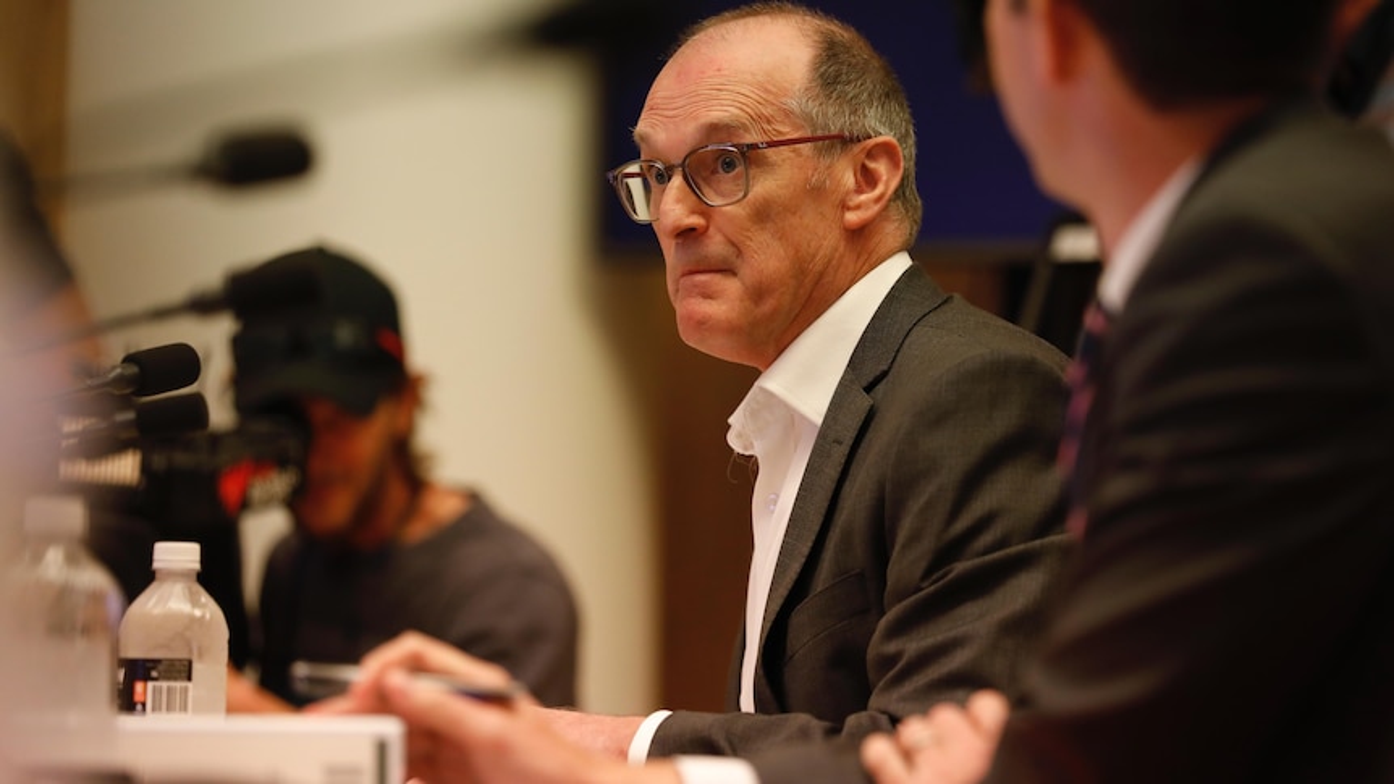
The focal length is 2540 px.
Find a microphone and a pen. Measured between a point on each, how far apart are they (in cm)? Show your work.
Microphone: pixel (209, 167), depth ≈ 146.0 cm
Pen: pixel (350, 673), depth ≈ 137.0 cm
Gap across the image ≈ 29.7 cm
Depth gap = 146.0 - 137.0 = 9.0 cm
Straight-line distance = √(gap across the image² + depth gap²) = √(29.7² + 9.0²) = 31.0 cm
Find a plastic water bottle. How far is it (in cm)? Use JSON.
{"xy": [173, 642], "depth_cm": 165.5}
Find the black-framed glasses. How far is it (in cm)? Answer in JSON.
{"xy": [699, 173], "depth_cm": 193.8}
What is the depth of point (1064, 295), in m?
2.44
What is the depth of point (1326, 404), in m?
1.10
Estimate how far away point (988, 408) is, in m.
1.64
